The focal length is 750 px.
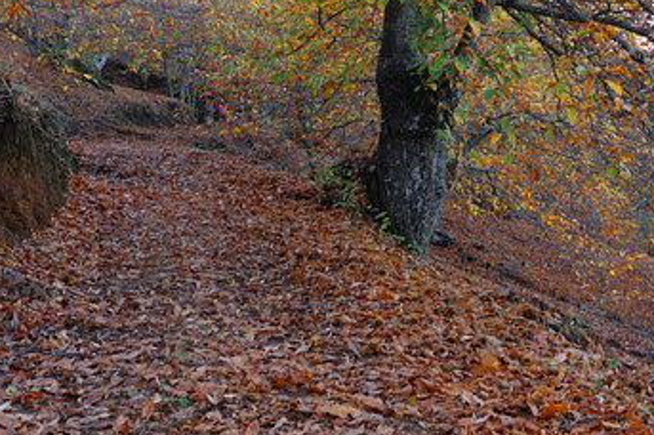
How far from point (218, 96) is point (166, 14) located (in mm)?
3042

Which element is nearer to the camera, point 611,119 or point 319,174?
point 611,119

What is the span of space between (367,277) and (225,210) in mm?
3697

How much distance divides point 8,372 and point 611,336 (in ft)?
36.7

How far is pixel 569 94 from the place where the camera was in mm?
6673

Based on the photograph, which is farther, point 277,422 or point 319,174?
point 319,174

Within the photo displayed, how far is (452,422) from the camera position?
443 cm

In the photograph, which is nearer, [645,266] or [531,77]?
[531,77]

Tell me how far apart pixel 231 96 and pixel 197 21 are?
4.97 m

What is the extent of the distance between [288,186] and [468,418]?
7.99 m

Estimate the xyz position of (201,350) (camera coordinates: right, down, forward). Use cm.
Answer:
(-95, 97, 562)

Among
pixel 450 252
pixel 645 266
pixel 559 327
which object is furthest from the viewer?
pixel 645 266

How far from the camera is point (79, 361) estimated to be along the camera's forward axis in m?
5.36

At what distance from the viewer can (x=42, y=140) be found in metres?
9.04

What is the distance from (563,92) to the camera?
6.86 m

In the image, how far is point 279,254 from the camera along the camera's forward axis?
8299 mm

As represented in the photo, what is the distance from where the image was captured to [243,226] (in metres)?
9.59

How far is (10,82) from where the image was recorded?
8477 mm

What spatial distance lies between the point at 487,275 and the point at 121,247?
304 inches

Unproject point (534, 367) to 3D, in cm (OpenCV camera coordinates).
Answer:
(141, 101, 536)

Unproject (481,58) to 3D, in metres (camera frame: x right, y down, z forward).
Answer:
(1.37, -1.44, 6.73)

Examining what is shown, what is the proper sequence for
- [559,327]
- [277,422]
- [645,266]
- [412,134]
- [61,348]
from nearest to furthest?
[277,422], [61,348], [559,327], [412,134], [645,266]

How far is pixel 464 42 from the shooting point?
7.39 m
